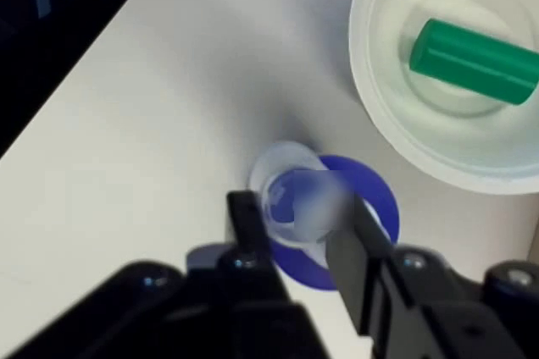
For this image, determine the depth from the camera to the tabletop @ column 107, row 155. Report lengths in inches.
15 in.
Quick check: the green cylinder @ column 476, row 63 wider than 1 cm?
Yes
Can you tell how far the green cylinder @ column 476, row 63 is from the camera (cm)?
Roughly 33 cm.
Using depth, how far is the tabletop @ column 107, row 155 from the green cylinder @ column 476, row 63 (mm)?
It comes to 213 mm.
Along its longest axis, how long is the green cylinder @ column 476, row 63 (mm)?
I'd say 67 mm.
